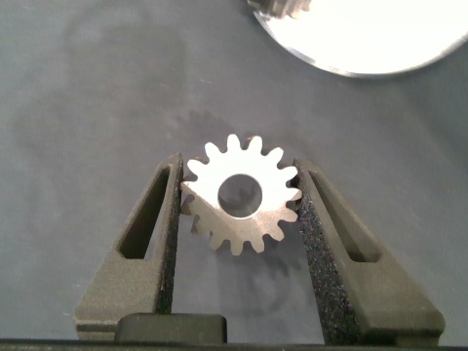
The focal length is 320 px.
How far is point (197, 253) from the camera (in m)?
0.177
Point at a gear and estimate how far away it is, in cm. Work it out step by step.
Position in the image: (237, 162)
Edges: (239, 140), (243, 243)
Apparent size = √((243 - 239)² + (243 - 140)²) = 103 px
True size ≈ 3.5 cm
Distance from the camera = focal length · true size / apparent size = 320 · 3.5 / 103 = 10.9 cm
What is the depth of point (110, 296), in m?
0.067
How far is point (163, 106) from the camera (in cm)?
17.6
